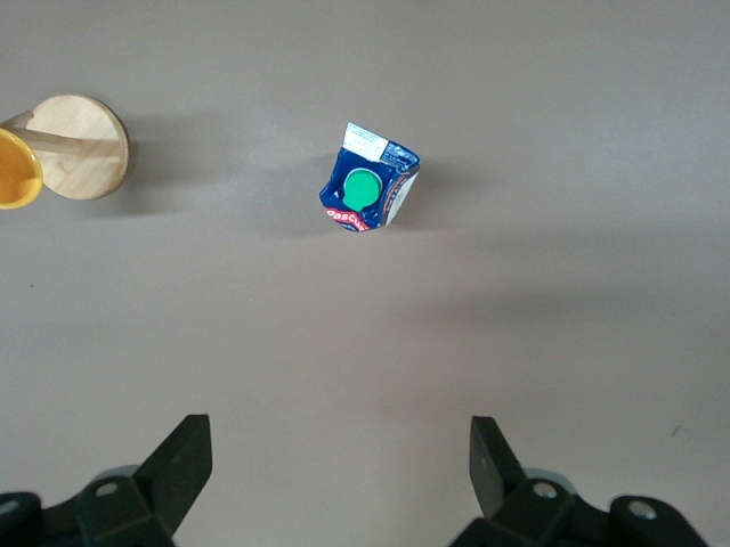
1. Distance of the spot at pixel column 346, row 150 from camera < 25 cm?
No.
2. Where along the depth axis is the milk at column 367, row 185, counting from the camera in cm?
38.2 cm.
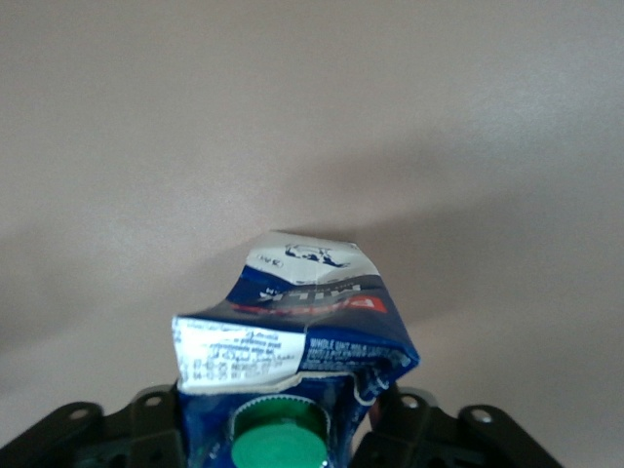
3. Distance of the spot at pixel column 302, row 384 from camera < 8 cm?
No.
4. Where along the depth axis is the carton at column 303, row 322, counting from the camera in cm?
9.5 cm.
